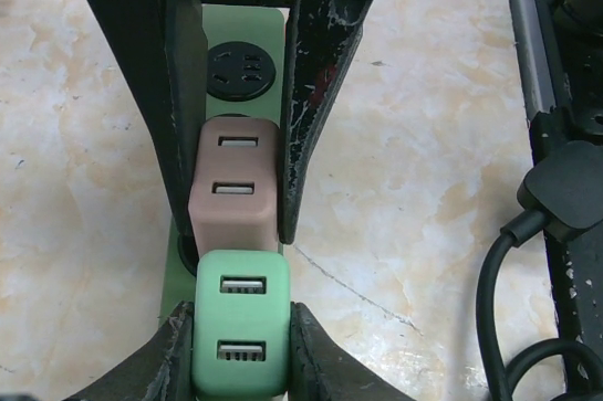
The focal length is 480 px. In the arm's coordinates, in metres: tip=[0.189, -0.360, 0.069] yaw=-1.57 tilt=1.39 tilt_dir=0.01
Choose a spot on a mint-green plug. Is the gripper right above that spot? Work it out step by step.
Mint-green plug: pixel (240, 319)
Going straight down, the gripper lands at: (243, 315)
Offset right in the picture ≈ 0.001 m
Offset up in the picture ≈ -0.010 m
Picture right, in the arm's axes = (cos(yaw), sin(yaw)) = (cos(-1.57), sin(-1.57)) = (0.001, -1.000)
Picture up, in the arm's axes = (-sin(yaw), cos(yaw)) = (1.000, 0.001)
Move = offset right × picture right + offset up × picture up = 0.001 × (0.001, -1.000) + (-0.010) × (1.000, 0.001) = (-0.010, -0.001) m
Goal = tip + move = (0.189, -0.360) + (-0.010, -0.001) = (0.179, -0.361) m
Length of the move = √((-0.010)² + (-0.001)²) = 0.010 m
Lined up (within 0.02 m)? 0.010 < 0.02, so yes
